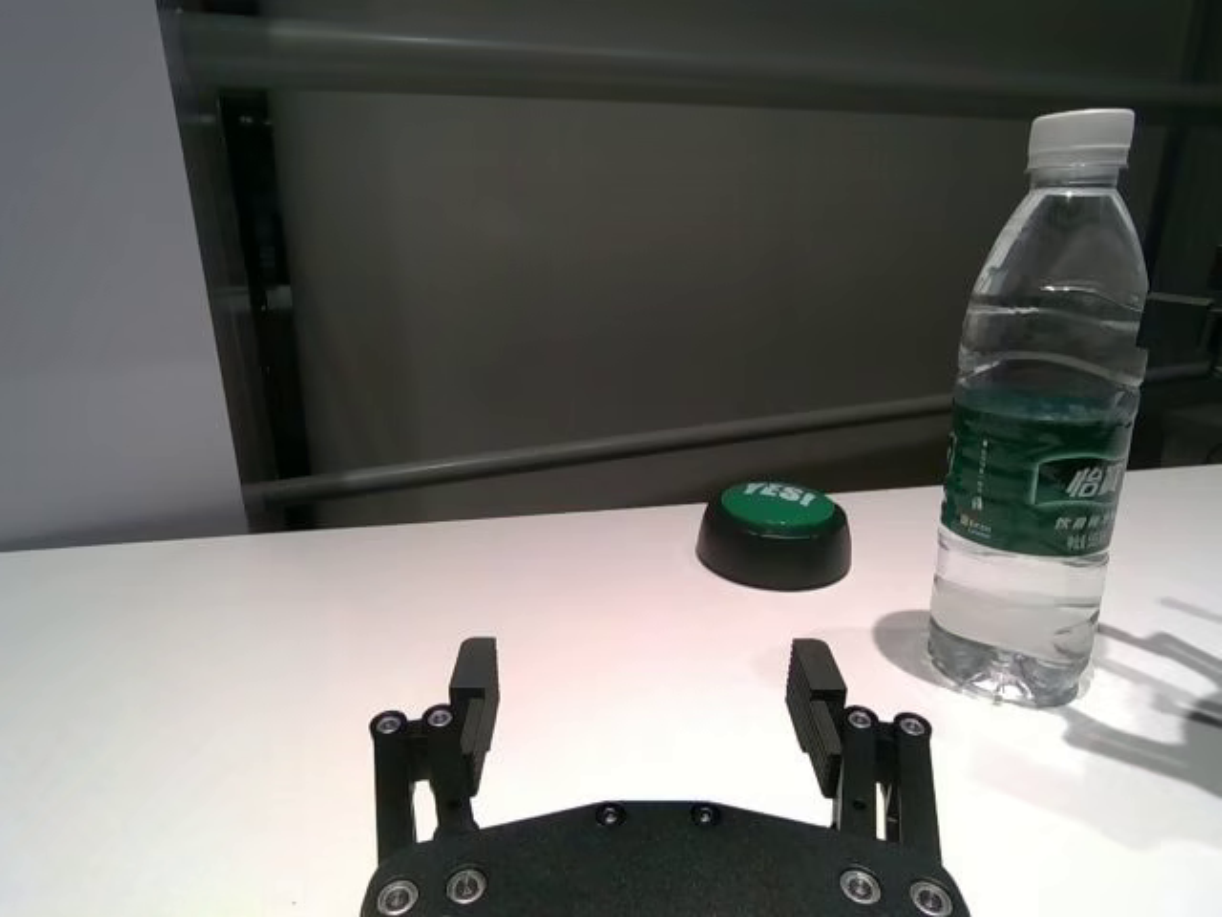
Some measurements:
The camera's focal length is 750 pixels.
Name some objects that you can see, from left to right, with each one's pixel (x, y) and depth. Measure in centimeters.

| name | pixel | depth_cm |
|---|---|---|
| green and black button | [772, 535] | 38.8 |
| clear plastic water bottle | [1053, 365] | 26.5 |

